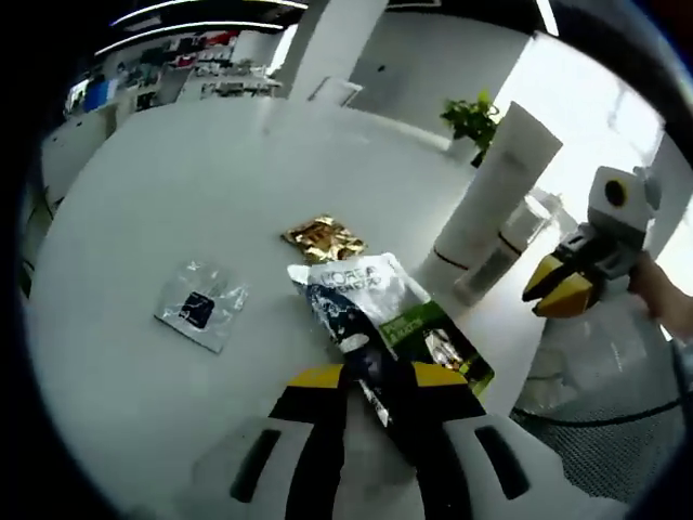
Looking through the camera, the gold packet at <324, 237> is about 21.5 cm away.
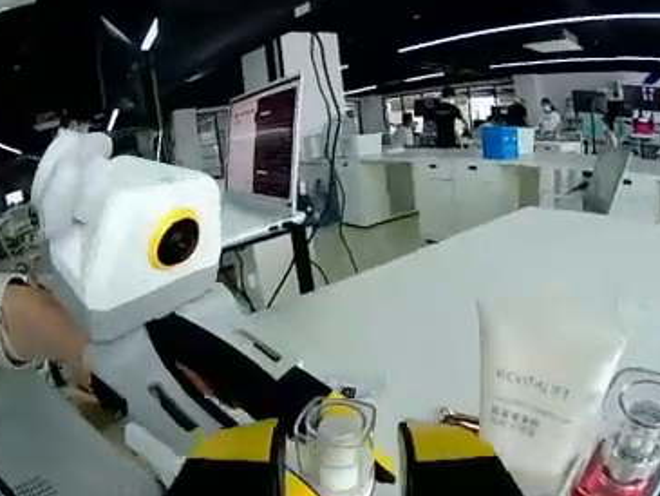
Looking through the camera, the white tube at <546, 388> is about 11.9 cm away.
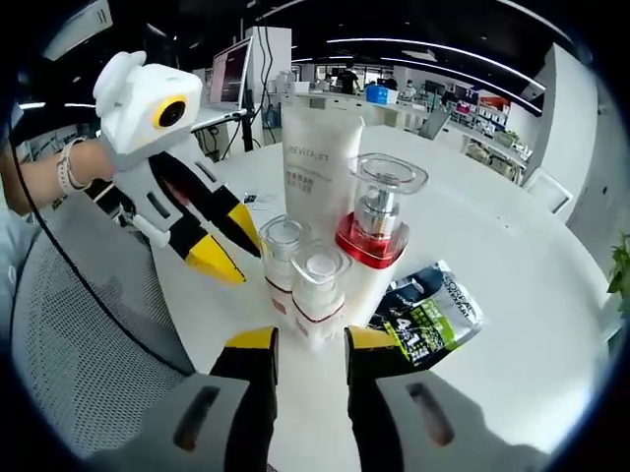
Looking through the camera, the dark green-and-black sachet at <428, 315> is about 19.7 cm away.
